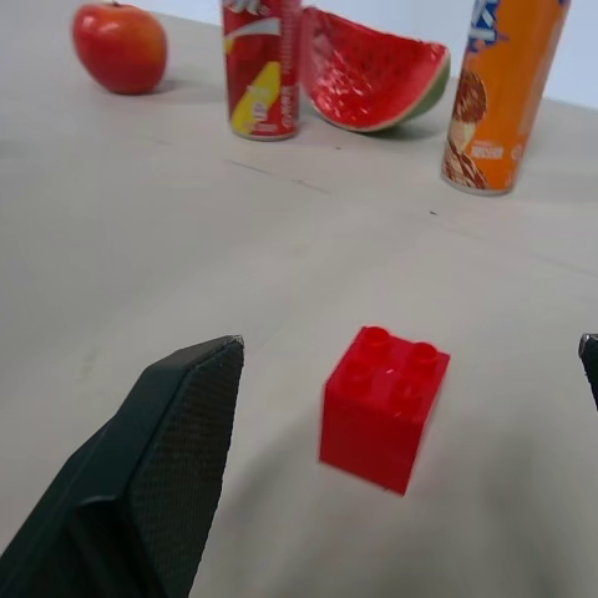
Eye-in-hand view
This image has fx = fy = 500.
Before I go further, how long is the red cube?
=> 4.6 cm
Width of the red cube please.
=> 3.0 cm
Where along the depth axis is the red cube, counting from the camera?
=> 13.7 cm
